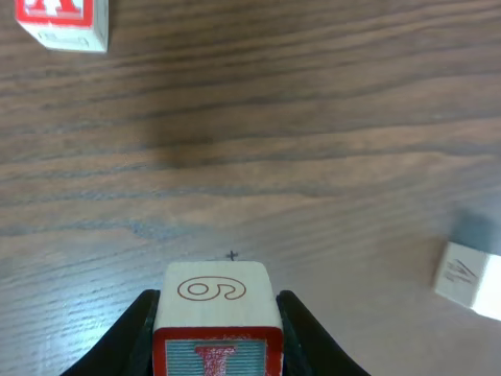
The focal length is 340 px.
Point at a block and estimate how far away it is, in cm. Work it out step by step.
Location: (218, 324)
Endpoints: (156, 318), (280, 318)
Apparent size = 280 - 156 = 124 px
Real size ~ 2.9 cm
Distance from the camera = focal length * real size / apparent size = 340 * 2.9 / 124 = 8.0 cm
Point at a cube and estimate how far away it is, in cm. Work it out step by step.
Location: (485, 281)
Endpoints: (478, 313), (496, 255)
Apparent size = sqrt((496 - 478)**2 + (313 - 255)**2) = 61 px
Real size ~ 3.0 cm
Distance from the camera = focal length * real size / apparent size = 340 * 3.0 / 61 = 16.7 cm
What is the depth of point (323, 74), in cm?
18.0
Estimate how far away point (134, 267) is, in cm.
17.6
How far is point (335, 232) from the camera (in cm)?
18.7
